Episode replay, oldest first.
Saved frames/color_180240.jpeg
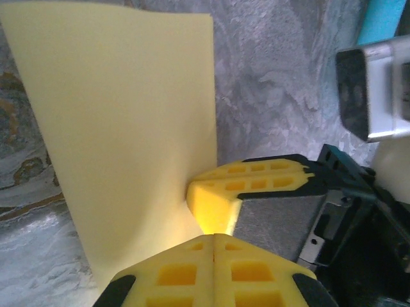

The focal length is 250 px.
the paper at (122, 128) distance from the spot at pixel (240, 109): 9 centimeters.
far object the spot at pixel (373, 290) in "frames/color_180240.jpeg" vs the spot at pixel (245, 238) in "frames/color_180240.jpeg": The spot at pixel (245, 238) in "frames/color_180240.jpeg".
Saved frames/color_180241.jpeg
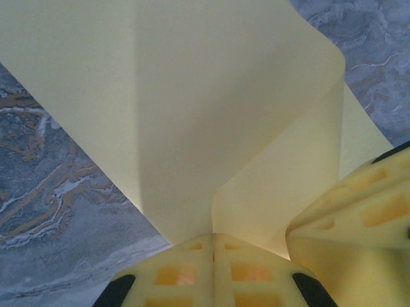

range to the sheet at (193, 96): 9 centimeters.
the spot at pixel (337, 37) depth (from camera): 11 centimeters.
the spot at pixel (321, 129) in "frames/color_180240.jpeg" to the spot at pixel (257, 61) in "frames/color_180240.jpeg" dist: 16 centimeters.
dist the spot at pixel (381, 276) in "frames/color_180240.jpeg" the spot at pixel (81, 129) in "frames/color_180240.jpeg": 13 centimeters.
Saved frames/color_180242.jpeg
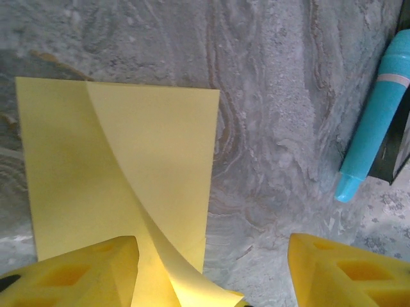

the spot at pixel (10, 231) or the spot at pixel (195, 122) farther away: The spot at pixel (195, 122).
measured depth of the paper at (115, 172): 12 centimeters.
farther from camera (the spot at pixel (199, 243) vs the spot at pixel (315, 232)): The spot at pixel (315, 232).
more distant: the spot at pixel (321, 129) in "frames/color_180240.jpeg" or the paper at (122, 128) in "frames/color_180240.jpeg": The spot at pixel (321, 129) in "frames/color_180240.jpeg".
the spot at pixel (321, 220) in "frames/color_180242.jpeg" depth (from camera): 36 centimeters.
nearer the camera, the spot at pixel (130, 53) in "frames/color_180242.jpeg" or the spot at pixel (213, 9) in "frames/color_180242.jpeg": The spot at pixel (130, 53) in "frames/color_180242.jpeg".
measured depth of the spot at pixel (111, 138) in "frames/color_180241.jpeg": 9 centimeters.
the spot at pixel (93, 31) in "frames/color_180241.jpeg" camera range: 9 centimeters.
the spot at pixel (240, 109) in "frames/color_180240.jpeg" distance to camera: 16 centimeters.
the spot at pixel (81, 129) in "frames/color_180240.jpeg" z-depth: 9 centimeters.
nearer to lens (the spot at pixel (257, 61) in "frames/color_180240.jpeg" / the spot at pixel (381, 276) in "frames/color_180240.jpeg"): The spot at pixel (381, 276) in "frames/color_180240.jpeg".
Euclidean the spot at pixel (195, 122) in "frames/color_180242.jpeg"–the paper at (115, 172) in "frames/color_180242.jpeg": 5 centimeters.
